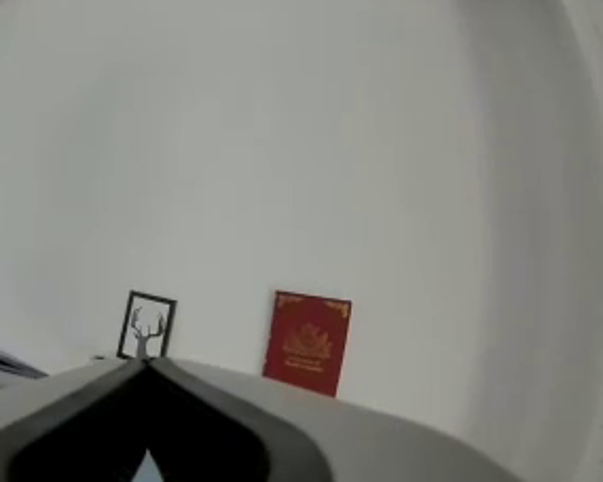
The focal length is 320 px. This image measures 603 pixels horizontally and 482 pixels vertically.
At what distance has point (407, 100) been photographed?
33.11 inches

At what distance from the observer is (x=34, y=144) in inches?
35.89

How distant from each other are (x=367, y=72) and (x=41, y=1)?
1.735m

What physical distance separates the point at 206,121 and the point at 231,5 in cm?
44.9

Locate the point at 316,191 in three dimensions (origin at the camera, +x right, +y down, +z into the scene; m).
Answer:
(0.039, -0.122, 0.831)

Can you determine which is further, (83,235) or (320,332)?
(83,235)

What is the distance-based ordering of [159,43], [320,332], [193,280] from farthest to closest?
1. [159,43]
2. [193,280]
3. [320,332]

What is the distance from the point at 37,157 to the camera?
90.3cm

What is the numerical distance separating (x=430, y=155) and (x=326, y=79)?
33.3 cm

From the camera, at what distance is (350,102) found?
0.850 meters

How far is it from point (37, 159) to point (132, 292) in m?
0.703

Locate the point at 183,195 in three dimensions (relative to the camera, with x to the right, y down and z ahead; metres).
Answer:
(-0.323, -0.127, 0.850)

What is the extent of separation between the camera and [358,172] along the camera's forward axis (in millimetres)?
830

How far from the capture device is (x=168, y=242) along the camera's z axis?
2.754 ft

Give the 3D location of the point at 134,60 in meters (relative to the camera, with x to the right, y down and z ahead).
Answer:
(-0.542, -0.654, 0.915)

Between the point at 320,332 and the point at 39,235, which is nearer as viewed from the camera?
the point at 320,332

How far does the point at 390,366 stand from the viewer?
0.774m

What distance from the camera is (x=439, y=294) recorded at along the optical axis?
30.96 inches

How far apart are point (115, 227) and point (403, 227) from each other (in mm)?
793

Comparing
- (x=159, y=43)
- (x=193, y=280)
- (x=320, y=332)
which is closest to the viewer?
(x=320, y=332)

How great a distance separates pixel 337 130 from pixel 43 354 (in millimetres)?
1164

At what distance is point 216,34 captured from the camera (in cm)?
90.2
